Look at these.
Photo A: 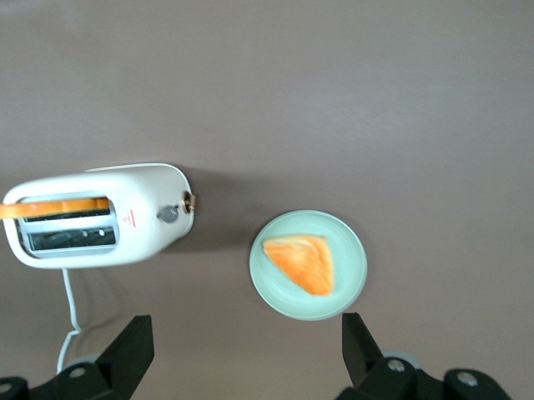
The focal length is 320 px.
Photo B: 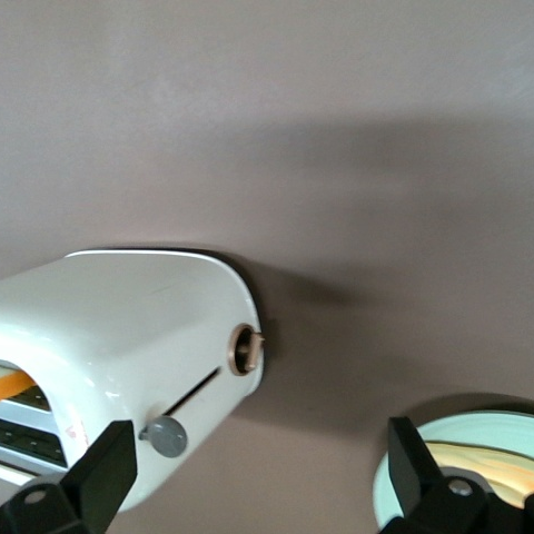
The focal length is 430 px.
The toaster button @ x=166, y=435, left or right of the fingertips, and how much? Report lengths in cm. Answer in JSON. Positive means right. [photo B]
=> {"right_cm": -5.9}
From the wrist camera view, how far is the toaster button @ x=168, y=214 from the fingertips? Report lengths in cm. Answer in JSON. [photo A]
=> {"estimate_cm": 30.7}
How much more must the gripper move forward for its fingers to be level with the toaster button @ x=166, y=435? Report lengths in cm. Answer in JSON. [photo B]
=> {"estimate_cm": 6.9}
